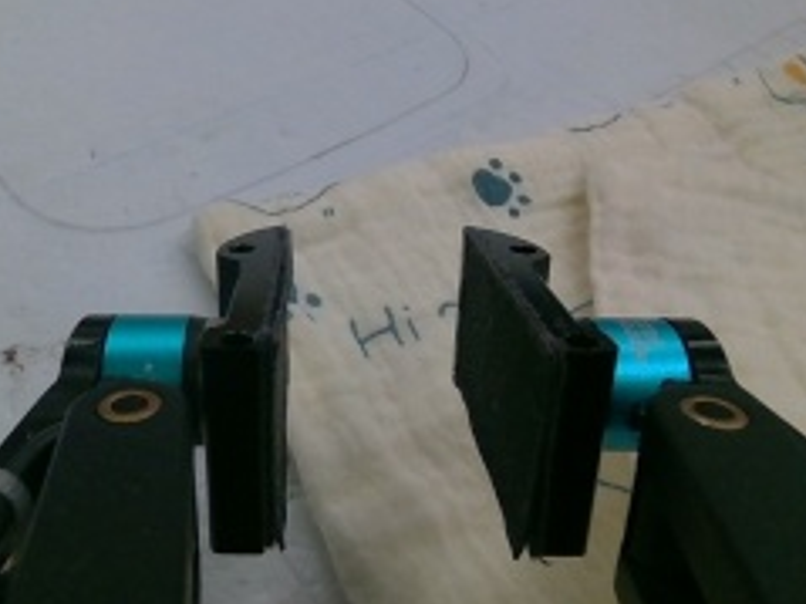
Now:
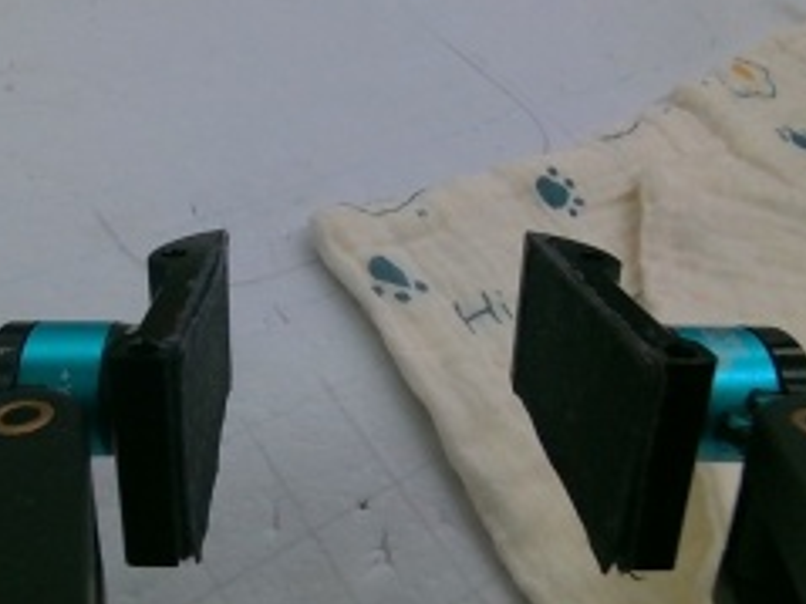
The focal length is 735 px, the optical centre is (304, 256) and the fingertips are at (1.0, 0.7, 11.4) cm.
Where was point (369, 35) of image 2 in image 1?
out of view
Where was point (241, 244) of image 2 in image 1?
[144, 186]
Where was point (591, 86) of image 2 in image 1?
[514, 2]
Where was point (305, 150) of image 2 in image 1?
[212, 85]
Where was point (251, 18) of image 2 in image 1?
out of view
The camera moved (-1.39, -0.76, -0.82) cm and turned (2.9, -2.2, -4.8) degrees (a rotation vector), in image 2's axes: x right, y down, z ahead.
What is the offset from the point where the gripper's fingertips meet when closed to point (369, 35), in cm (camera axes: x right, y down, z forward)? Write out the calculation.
In image 1: out of view, so can't triangulate
Estimated depth ≈ 26.3 cm
Right of the camera = (x − centre x) × depth ÷ focal length = (369 − 304) × 26.3 ÷ 735 = 2.3 cm
Down from the camera = (y − centre y) × depth ÷ focal length = (35 − 256) × 26.3 ÷ 735 = -7.9 cm
From the fingertips = (right, down, depth) − fingertips = (2.3, -7.9, 26.3) − (1.0, 0.7, 11.4) = (1.3, -8.6, 14.9) cm
Would closing now pinch that exact spot? no
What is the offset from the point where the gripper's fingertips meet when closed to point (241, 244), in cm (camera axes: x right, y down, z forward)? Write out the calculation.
In image 1: (144, 186)
Lens distortion: small
Corrected for the turn = (144, 186) rotated by (-2.9, 2.2, 4.8) degrees = (179, 212)
Parallax in x = 179 − 241 = -62 px
Pixels from centre = 179 − 304 = -125 px
Depth = (focal length × move right − pixels from centre × move ahead) ÷ parallax = (735 × (-1.39) − (-125) × (-0.82)) ÷ (-62) = (-1021.65 − 102.5) ÷ (-62) = -1124.15 ÷ (-62) = 18.1 cm
Right of the camera = (x − centre x) × depth ÷ focal length = (241 − 304) × 18.1 ÷ 735 = -1.6 cm
Down from the camera = (y − centre y) × depth ÷ focal length = (244 − 256) × 18.1 ÷ 735 = -0.3 cm
From the fingertips = (right, down, depth) − fingertips = (-1.6, -0.3, 18.1) − (1.0, 0.7, 11.4) = (-2.6, -1.0, 6.7) cm
Would closing now pinch that exact spot? no
